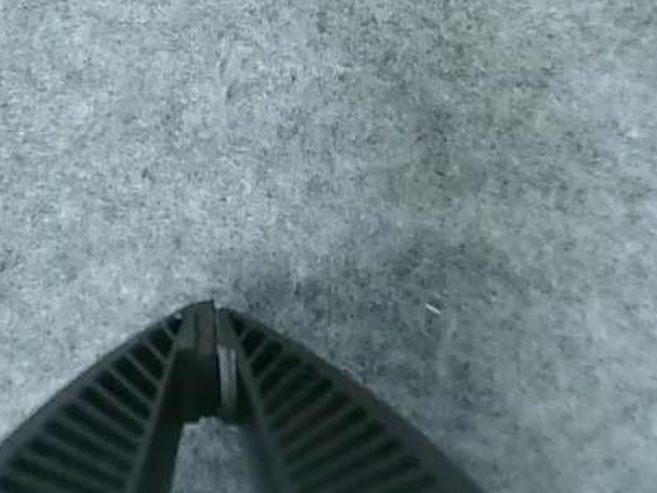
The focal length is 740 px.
nearer of point (232, 461) and point (300, 80) - point (232, 461)
distance from camera to point (335, 350) - 16.9 centimetres
measured depth of point (400, 327) - 17.2 centimetres
point (385, 8) z distance from camera - 18.9 centimetres
straight-line distance point (232, 461) to point (506, 119) - 10.3 centimetres
point-to-point distance point (335, 350)–point (385, 8) - 8.8 centimetres
point (506, 119) depth value - 18.6 centimetres
depth to point (209, 8) - 18.4 centimetres
